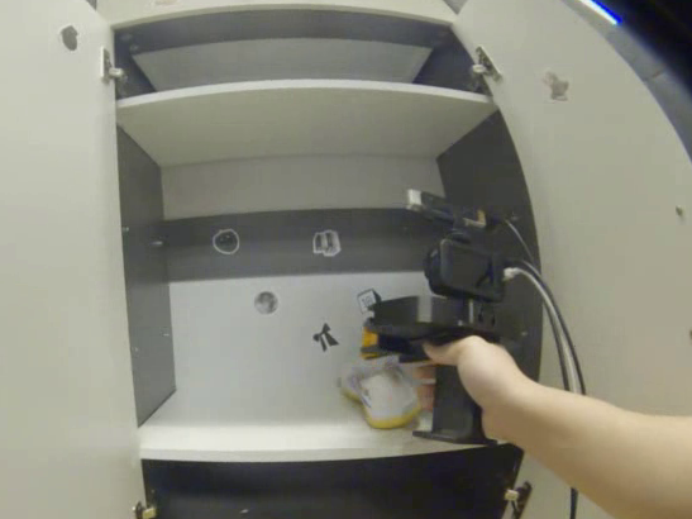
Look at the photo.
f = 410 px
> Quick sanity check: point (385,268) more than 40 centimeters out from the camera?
yep
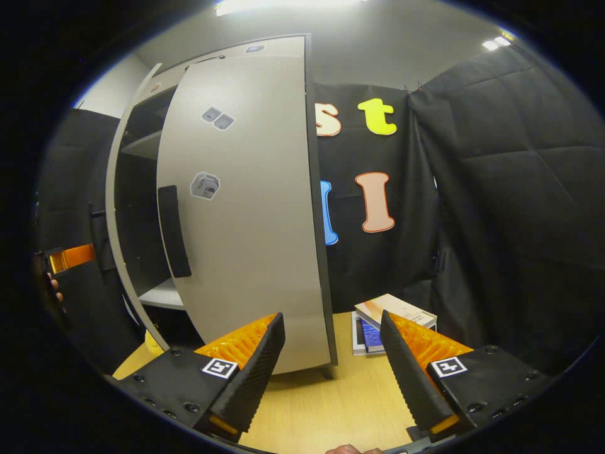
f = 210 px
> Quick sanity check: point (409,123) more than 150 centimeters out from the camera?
nope
